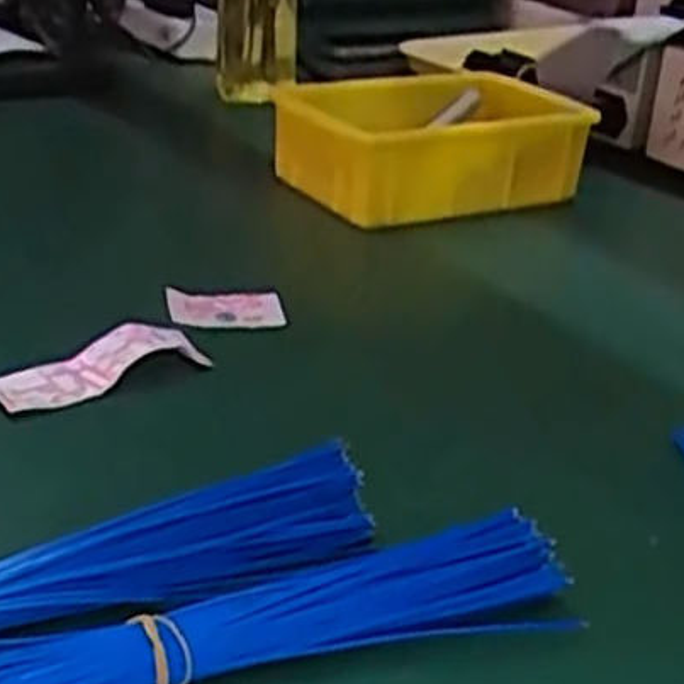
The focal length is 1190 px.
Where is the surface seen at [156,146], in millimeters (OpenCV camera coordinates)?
(-185, -193, 1205)

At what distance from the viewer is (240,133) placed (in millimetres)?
1100

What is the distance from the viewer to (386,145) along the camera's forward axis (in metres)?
0.769

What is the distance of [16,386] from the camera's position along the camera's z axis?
1.791 feet

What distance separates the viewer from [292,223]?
854 millimetres

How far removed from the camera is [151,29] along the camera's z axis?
1.194m

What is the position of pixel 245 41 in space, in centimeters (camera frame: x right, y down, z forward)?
(-8.1, -24.9, 101.7)

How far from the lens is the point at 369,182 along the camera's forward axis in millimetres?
787

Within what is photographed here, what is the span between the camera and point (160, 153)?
3.966 ft

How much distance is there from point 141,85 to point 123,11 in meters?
0.138

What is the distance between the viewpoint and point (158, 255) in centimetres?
134.3

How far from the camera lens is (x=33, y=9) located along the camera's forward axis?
3.860 feet

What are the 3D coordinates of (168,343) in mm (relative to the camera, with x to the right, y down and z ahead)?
(-83, 1, 568)
